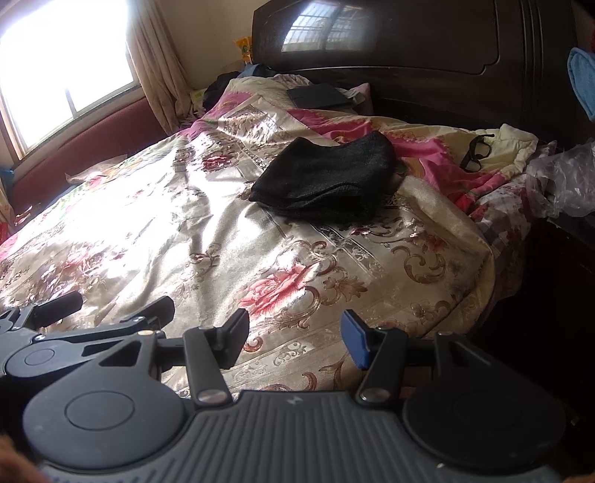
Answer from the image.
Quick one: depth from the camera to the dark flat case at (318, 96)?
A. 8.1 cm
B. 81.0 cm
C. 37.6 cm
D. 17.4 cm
B
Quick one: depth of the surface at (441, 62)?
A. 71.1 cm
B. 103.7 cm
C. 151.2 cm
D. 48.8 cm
D
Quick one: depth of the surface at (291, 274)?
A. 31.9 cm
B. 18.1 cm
A
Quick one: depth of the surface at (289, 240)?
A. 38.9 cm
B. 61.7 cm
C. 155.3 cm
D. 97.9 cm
A
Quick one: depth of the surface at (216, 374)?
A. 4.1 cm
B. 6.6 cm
B
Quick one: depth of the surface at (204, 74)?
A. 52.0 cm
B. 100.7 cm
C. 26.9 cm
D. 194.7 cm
D
